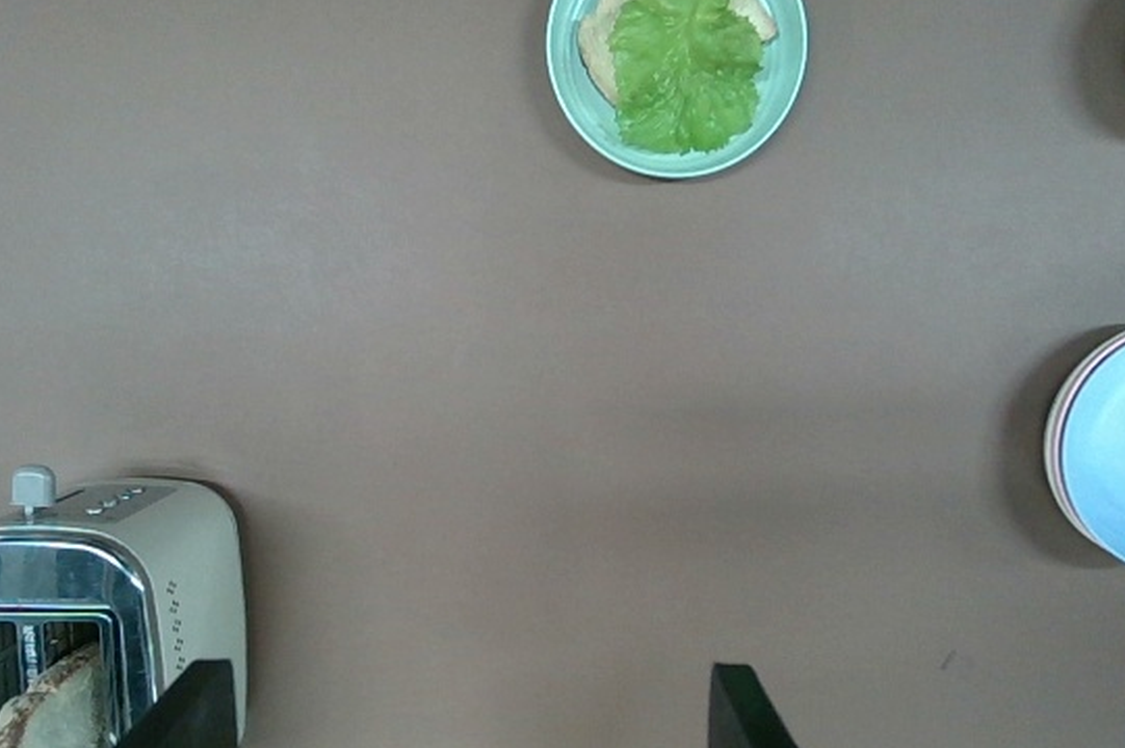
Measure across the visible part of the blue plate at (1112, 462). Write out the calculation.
Actual span: about 17.0 cm
Edges: (1112, 339), (1112, 553)
Span in the image = 553 - 339 = 214 px
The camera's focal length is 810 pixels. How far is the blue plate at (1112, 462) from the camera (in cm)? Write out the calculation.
Depth = focal length * actual span / span in the image = 810 * 17.0 / 214 = 64.3 cm
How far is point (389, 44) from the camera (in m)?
0.625
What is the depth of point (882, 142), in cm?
63.7
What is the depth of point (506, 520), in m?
0.670
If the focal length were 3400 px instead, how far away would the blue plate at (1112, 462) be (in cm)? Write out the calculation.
Depth = focal length * actual span / span in the image = 3400 * 17.0 / 214 = 270.1 cm
